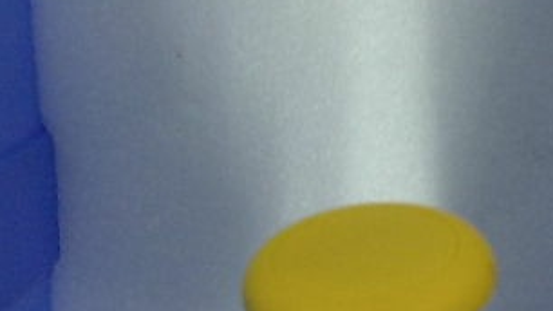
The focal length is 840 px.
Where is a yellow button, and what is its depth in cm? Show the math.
Location: (371, 282)
Opposite edges: (245, 306), (492, 258)
Size in pixels = √((492 − 245)² + (306 − 258)²) = 252 px
Actual size ≈ 4.3 cm
Distance from the camera = focal length × actual size ÷ size in pixels = 840 × 4.3 ÷ 252 = 14.3 cm
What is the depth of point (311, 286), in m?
0.14
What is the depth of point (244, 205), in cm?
21.2
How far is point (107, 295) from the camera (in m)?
0.21
